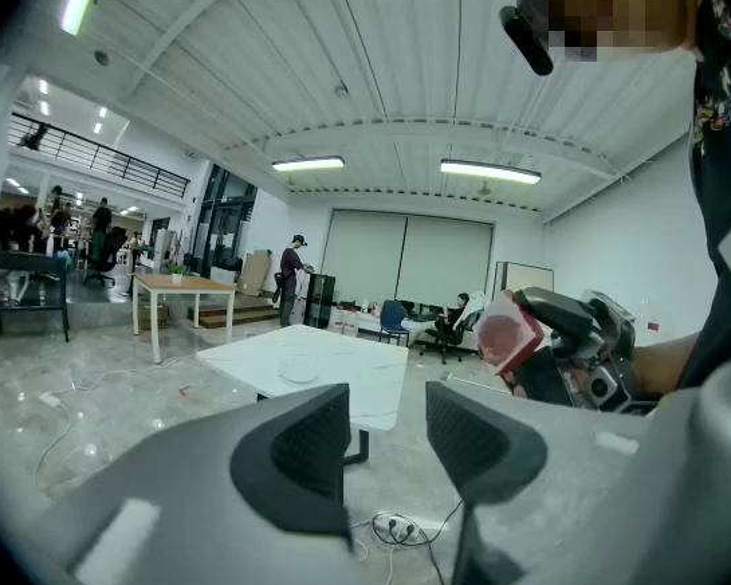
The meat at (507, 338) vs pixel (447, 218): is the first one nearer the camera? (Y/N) Y
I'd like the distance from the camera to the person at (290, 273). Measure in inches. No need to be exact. Roughly 128 inches
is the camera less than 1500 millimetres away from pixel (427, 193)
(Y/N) N
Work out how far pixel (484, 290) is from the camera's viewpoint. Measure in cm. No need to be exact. Roughly 348 centimetres
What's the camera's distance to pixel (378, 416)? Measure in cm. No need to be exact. Roughly 49 centimetres
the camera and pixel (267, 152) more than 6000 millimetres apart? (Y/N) N
